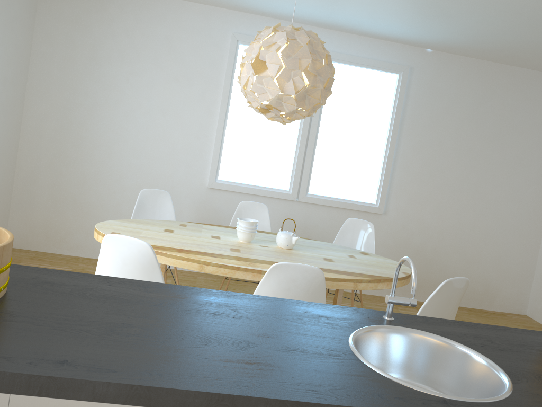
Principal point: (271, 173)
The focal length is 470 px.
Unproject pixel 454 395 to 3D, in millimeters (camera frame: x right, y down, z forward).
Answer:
(514, 621, 1313)

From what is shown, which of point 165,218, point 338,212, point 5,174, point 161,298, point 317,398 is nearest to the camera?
point 317,398

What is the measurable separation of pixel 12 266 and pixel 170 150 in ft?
11.2

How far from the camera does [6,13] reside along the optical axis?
155 inches

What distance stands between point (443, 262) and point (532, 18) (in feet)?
8.80

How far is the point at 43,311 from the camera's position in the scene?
111 centimetres

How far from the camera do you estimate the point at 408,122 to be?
5005mm

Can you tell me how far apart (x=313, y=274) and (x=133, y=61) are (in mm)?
3305

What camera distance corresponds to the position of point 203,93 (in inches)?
187

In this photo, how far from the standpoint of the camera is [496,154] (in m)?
5.14

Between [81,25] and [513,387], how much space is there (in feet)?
15.3

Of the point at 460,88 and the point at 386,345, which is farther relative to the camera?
the point at 460,88

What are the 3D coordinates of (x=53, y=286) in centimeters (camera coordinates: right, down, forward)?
(-59, 31, 128)

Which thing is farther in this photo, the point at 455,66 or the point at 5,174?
the point at 455,66

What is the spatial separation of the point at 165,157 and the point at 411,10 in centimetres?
267

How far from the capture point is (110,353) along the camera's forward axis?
970 mm

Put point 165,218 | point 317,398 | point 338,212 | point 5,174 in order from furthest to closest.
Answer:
1. point 338,212
2. point 5,174
3. point 165,218
4. point 317,398

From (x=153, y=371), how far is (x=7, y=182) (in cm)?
424

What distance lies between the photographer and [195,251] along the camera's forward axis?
281 centimetres

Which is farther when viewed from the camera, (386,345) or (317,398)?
(386,345)

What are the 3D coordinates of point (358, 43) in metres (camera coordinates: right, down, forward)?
(0.91, -1.36, 4.88)

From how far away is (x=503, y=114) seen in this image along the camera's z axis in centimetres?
511

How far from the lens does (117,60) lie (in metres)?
4.64
